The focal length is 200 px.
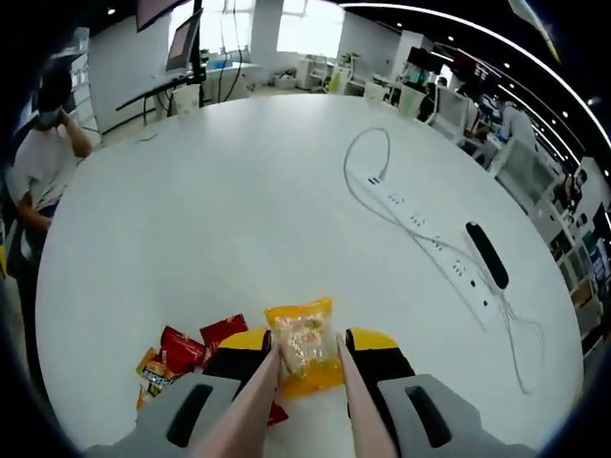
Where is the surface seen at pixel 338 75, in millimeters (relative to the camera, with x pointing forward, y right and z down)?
(2682, 518, -2795)

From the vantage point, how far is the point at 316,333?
12.2cm

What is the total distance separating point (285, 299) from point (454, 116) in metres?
1.94

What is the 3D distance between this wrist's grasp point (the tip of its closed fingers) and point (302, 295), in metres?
0.04

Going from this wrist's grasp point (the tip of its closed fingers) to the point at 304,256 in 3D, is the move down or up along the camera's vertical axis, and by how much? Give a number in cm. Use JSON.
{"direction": "up", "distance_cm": 3.7}

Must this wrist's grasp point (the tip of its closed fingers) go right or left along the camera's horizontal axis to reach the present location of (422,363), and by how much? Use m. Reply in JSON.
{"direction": "right", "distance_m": 0.087}

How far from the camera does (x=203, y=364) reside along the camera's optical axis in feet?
0.36

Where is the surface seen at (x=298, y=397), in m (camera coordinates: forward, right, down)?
(0.108, -0.007, 0.113)

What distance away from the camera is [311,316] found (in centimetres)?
13.4

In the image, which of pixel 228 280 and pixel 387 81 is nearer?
pixel 228 280

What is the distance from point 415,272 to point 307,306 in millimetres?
120

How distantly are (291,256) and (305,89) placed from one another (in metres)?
4.45

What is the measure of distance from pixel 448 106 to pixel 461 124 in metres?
0.24

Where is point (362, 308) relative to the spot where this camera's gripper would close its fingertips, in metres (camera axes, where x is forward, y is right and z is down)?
(0.029, 0.033, 0.005)

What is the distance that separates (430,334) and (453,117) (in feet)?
6.23

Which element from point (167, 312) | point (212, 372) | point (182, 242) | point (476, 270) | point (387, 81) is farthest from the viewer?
point (387, 81)

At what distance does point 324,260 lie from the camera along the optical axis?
7.15 inches

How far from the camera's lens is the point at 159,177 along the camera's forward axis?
0.738ft

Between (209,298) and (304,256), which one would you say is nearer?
(209,298)

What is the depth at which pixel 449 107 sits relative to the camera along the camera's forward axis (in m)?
1.18

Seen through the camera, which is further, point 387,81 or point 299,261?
point 387,81

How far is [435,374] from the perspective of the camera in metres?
0.12

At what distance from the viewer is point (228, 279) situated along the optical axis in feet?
0.52

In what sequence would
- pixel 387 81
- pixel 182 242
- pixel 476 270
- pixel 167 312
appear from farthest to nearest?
pixel 387 81 → pixel 476 270 → pixel 182 242 → pixel 167 312

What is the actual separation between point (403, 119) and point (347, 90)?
9.984ft

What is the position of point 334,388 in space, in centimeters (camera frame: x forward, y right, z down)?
(11.5, 1.9, 11.1)

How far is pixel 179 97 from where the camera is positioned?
31.8 centimetres
